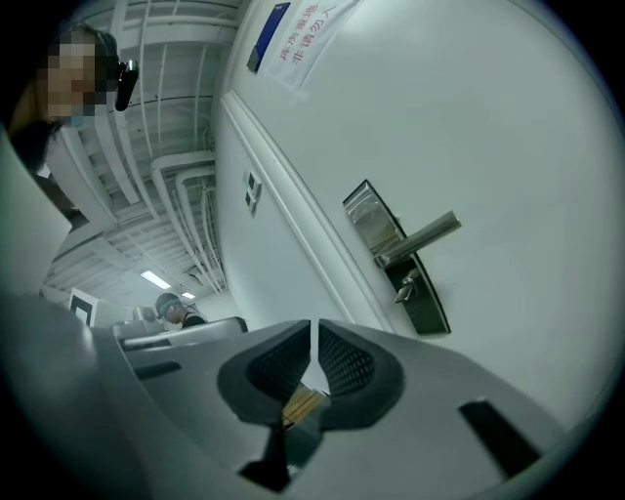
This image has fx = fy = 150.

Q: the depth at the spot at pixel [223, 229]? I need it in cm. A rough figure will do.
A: 144 cm
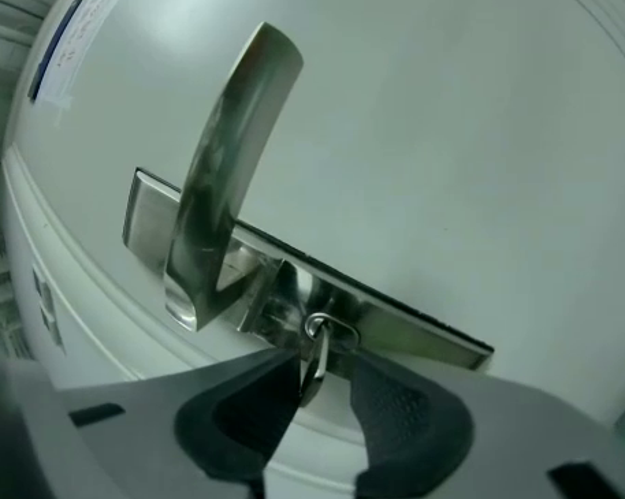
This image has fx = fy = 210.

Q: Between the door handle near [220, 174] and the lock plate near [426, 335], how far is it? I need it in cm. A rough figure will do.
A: 15 cm
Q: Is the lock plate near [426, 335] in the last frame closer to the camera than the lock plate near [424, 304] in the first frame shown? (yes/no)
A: yes
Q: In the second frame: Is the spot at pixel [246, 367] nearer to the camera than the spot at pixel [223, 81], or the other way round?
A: the spot at pixel [246, 367]
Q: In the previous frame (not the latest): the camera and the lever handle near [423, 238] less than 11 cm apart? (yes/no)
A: no
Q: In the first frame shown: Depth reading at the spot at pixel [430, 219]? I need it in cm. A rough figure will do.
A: 19 cm
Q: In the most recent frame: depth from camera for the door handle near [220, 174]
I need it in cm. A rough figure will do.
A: 7 cm
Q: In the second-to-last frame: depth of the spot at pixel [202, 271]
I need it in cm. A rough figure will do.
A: 265 cm
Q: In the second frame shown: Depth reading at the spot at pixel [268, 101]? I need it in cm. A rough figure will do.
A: 7 cm
